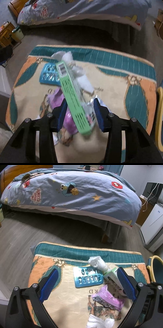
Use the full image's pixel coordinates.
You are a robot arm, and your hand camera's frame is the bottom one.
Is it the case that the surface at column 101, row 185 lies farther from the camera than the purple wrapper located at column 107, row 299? yep
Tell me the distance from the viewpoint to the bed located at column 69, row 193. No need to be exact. 0.43 metres
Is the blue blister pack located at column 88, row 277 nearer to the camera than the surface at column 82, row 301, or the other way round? the surface at column 82, row 301
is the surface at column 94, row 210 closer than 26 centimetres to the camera nope
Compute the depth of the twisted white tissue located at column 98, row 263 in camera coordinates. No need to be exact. 0.24 metres
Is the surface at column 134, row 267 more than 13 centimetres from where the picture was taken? yep
